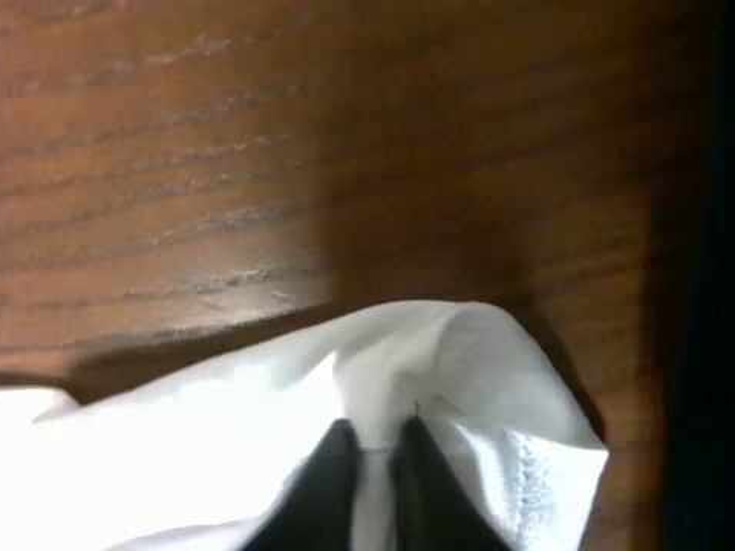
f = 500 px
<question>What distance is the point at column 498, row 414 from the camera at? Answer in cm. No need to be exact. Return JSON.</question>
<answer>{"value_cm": 10}</answer>
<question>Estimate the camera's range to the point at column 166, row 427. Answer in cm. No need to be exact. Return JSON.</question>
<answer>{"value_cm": 11}</answer>
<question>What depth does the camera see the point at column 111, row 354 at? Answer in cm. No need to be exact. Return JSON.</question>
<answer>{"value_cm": 11}</answer>
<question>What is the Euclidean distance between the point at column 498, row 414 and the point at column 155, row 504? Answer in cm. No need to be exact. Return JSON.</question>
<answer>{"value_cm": 8}</answer>
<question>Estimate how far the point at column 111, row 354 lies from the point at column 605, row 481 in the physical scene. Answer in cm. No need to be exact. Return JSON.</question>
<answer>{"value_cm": 11}</answer>
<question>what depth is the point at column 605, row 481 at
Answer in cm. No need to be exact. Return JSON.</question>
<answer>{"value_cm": 11}</answer>
